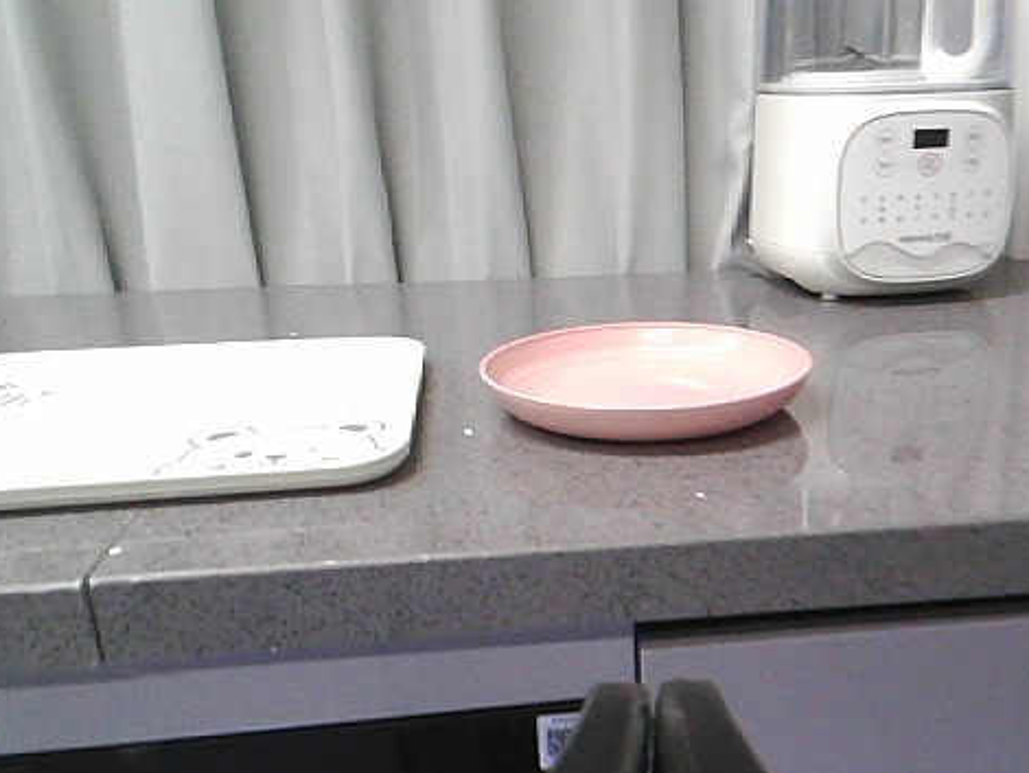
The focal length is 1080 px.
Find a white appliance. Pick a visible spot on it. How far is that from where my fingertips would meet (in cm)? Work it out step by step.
Where the fingertips would meet: at (654, 763), depth ≈ 12.0 cm
White appliance: at (881, 141), depth ≈ 84.7 cm
Ahead = object depth - fingertip depth = 84.7 - 12.0 = 72.7 cm
Right of the fingertips ≈ 17.7 cm
Down from the fingertips ≈ -30.3 cm
Straight-line distance = sqrt(ahead^2 + right^2 + down^2) = sqrt(72.7^2 + 17.7^2 + (-30.3)^2) = 80.7 cm
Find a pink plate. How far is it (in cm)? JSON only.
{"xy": [642, 382], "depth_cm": 68.1}
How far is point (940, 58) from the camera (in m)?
0.886
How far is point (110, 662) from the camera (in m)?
0.459
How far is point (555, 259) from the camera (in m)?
1.070
